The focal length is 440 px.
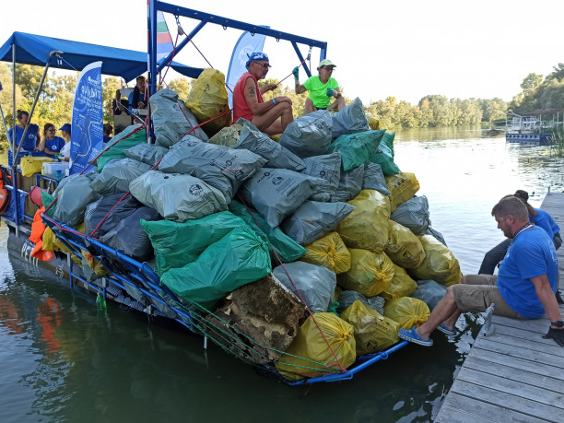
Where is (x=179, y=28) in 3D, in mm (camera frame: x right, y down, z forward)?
(-1095, -1953, 4663)

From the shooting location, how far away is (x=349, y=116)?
4457 millimetres

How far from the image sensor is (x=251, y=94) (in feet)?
14.0

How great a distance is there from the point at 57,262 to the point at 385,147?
14.3 feet

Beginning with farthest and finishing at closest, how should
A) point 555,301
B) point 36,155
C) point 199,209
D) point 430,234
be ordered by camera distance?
point 36,155
point 430,234
point 199,209
point 555,301

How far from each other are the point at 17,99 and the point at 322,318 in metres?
32.4

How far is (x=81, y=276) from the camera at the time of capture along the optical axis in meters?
5.30

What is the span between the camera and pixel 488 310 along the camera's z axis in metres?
2.88

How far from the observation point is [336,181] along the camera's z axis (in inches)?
153

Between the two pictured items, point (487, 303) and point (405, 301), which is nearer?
point (487, 303)

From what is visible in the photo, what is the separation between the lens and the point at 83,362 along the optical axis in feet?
12.7

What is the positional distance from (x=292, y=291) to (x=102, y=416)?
1.63 meters

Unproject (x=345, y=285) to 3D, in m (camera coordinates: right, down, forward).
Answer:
(0.52, 0.61, 3.65)

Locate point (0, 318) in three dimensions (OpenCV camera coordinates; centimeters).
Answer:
(-310, 118, 476)

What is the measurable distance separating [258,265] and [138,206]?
148 cm

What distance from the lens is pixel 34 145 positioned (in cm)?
737

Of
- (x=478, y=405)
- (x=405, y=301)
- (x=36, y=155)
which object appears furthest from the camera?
(x=36, y=155)

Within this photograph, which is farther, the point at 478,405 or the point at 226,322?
the point at 226,322

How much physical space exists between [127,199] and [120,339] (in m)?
1.48

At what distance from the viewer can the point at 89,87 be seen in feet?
18.5

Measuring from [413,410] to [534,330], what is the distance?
100cm

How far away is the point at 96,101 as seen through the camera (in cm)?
558
